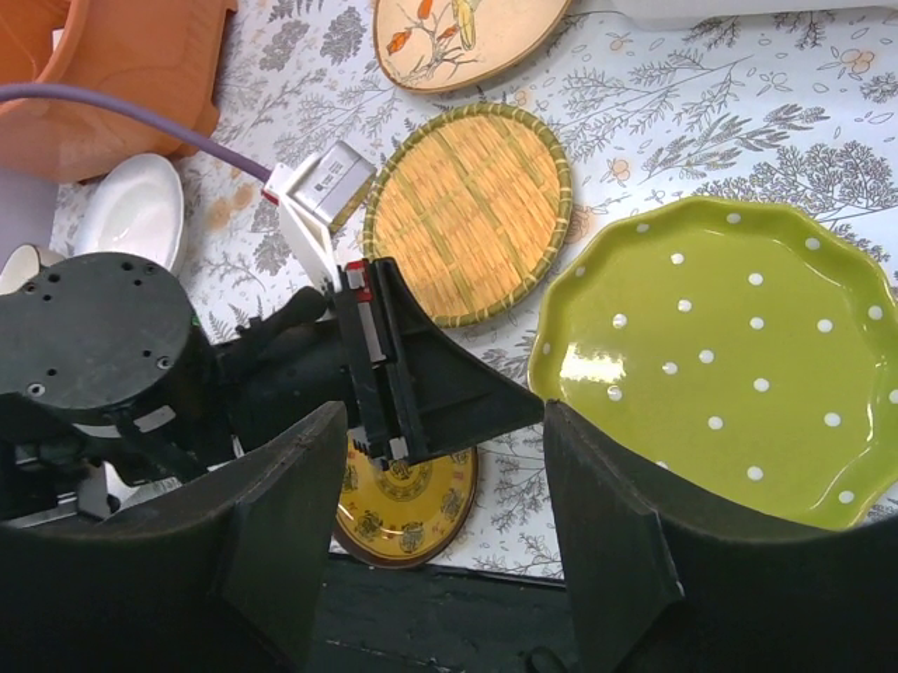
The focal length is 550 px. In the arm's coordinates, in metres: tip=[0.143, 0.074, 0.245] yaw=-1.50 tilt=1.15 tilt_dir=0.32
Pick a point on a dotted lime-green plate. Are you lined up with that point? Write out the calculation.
Dotted lime-green plate: at (719, 332)
Where the gripper would land if lowered straight down: (630, 440)
Error right in the image: about 0.056 m
Error up in the image: about 0.062 m
Image right, in the arm's axes = (cos(yaw), sin(yaw)) = (cos(-1.50), sin(-1.50)) = (0.071, -0.997)
Image up, in the arm's axes = (-sin(yaw), cos(yaw)) = (0.997, 0.071)
Move = error right * image right + error up * image up = 0.056 * (0.071, -0.997) + 0.062 * (0.997, 0.071) = (0.066, -0.051) m
Goal = tip + move = (0.143, 0.074) + (0.066, -0.051) = (0.209, 0.023) m
Distance to move = sqrt(0.066^2 + (-0.051)^2) = 0.083 m
Lined up (within 0.02 m)? 0.083 >= 0.02, so no
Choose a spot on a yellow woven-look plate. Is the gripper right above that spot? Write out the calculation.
Yellow woven-look plate: at (472, 202)
Where the gripper would land if lowered straight down: (630, 440)
Error right in the image: about -0.107 m
Error up in the image: about 0.185 m
Image right, in the arm's axes = (cos(yaw), sin(yaw)) = (cos(-1.50), sin(-1.50)) = (0.071, -0.997)
Image up, in the arm's axes = (-sin(yaw), cos(yaw)) = (0.997, 0.071)
Move = error right * image right + error up * image up = -0.107 * (0.071, -0.997) + 0.185 * (0.997, 0.071) = (0.177, 0.120) m
Goal = tip + move = (0.143, 0.074) + (0.177, 0.120) = (0.320, 0.194) m
Distance to move = sqrt(0.177^2 + 0.120^2) = 0.214 m
Lined up (within 0.02 m)? 0.214 >= 0.02, so no
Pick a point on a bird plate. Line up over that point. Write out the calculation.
Bird plate: at (435, 45)
Where the gripper would land if lowered straight down: (630, 440)
Error right in the image: about -0.139 m
Error up in the image: about 0.341 m
Image right, in the arm's axes = (cos(yaw), sin(yaw)) = (cos(-1.50), sin(-1.50)) = (0.071, -0.997)
Image up, in the arm's axes = (-sin(yaw), cos(yaw)) = (0.997, 0.071)
Move = error right * image right + error up * image up = -0.139 * (0.071, -0.997) + 0.341 * (0.997, 0.071) = (0.330, 0.163) m
Goal = tip + move = (0.143, 0.074) + (0.330, 0.163) = (0.473, 0.237) m
Distance to move = sqrt(0.330^2 + 0.163^2) = 0.368 m
Lined up before the move (within 0.02 m)? 0.368 >= 0.02, so no
